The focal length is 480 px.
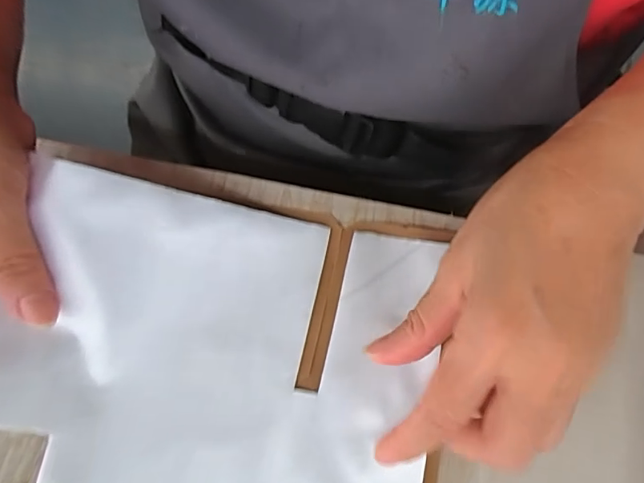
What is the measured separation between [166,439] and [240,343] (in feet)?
0.197

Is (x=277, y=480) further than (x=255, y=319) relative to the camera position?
No

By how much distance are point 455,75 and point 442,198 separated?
11.2cm

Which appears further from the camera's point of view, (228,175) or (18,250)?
(228,175)

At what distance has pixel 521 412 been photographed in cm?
17.0

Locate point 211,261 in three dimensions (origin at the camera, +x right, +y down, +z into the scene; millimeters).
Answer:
(-56, 12, 274)

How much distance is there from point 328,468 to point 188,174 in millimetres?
184

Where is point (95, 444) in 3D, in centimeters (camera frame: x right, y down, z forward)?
(-10.9, 10.1, 25.2)

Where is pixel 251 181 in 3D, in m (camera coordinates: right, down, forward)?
(-0.039, -0.034, 0.303)

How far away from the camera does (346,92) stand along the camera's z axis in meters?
0.236

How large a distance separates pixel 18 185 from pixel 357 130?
0.171 metres

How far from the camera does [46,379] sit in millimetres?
257

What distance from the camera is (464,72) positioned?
214 millimetres

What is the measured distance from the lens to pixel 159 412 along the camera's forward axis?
0.258 metres

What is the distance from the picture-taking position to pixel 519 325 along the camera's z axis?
0.163 meters

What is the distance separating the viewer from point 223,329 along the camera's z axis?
267 mm

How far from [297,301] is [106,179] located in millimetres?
111

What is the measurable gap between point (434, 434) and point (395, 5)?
0.584 ft

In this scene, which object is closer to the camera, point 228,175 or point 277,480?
point 277,480

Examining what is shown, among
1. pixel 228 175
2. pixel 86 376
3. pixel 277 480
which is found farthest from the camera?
pixel 228 175

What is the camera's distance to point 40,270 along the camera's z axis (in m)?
0.257

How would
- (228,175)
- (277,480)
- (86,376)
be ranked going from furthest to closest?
1. (228,175)
2. (86,376)
3. (277,480)

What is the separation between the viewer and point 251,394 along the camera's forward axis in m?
0.254
